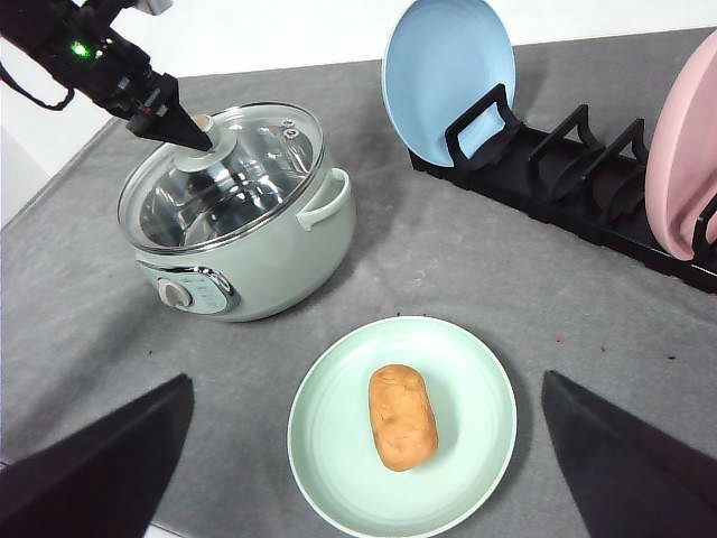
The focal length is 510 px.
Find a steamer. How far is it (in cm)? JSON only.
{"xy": [252, 240], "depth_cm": 47.7}
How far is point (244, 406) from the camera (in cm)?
51.5
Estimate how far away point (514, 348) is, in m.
0.476
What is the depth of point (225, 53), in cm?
101.6
